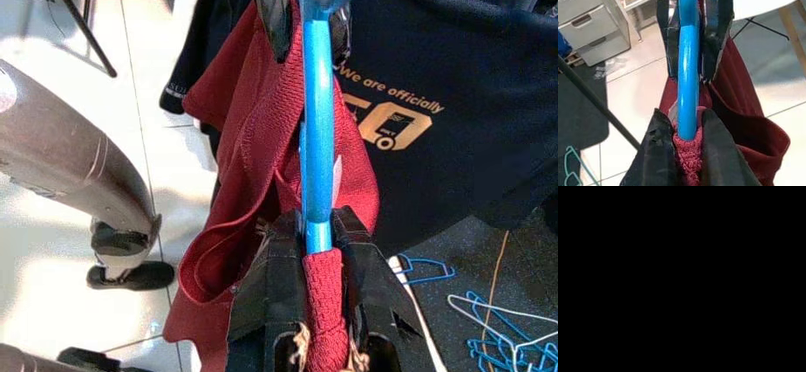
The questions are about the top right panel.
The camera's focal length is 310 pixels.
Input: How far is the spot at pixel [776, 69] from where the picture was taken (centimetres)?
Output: Roughly 123.2 centimetres from the viewpoint.
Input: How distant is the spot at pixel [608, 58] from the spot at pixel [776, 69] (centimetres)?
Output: approx 82.7 centimetres
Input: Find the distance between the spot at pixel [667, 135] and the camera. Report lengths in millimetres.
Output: I'd estimate 82 millimetres.
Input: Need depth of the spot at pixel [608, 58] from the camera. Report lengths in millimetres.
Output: About 1586 millimetres.
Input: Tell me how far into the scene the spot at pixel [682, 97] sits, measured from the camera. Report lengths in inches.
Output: The spot at pixel [682, 97] sits about 3.4 inches away.
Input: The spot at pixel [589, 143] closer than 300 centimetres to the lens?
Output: yes
